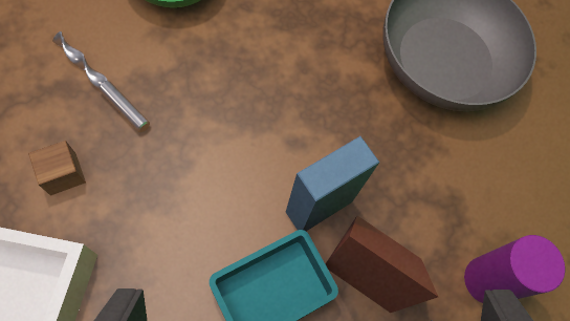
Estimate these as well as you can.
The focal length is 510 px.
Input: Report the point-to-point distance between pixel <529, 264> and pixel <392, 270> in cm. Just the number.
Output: 9.5
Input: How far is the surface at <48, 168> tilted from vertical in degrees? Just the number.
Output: 90
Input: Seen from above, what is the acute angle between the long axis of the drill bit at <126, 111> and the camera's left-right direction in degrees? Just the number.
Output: 46
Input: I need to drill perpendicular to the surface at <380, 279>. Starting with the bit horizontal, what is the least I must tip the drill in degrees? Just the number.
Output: 0
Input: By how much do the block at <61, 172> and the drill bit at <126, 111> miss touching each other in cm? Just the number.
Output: 4.4
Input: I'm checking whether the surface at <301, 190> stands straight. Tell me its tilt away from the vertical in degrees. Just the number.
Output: 1
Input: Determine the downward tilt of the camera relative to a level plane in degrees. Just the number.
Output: 68
